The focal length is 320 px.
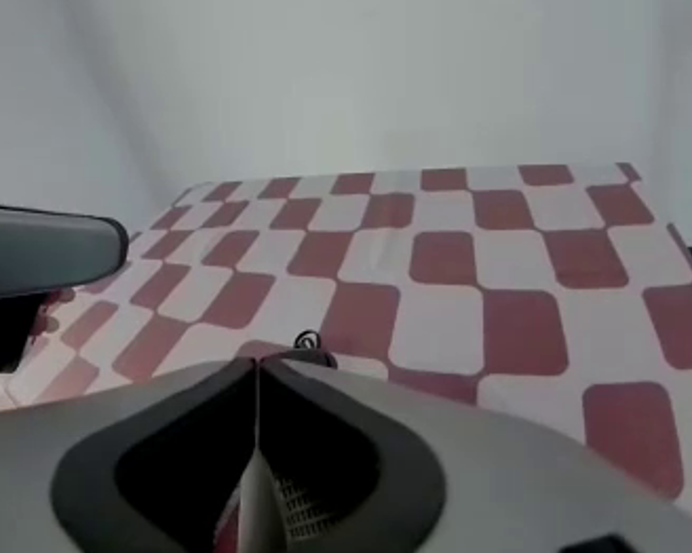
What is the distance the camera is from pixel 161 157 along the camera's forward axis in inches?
49.26

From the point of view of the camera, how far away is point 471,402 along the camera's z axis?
23.2 centimetres

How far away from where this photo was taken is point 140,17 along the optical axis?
2.555ft

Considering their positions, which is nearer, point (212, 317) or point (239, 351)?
point (239, 351)

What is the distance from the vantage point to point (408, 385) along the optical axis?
25.0 cm

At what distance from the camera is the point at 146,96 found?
3.372 ft

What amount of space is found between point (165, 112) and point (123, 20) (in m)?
0.444

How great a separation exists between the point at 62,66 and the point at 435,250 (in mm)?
1615

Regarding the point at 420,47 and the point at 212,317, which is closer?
the point at 212,317

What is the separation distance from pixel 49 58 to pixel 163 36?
0.575 metres

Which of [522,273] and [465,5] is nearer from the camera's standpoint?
[522,273]

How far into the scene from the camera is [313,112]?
0.986 metres

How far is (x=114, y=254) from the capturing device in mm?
102

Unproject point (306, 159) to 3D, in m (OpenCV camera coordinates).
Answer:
(-0.132, -0.427, 1.117)

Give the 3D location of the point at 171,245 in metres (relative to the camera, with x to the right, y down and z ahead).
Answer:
(-0.277, -0.041, 0.463)

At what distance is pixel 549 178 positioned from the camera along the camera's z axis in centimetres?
40.4

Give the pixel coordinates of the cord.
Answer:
[309,345]

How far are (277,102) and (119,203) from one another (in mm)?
955
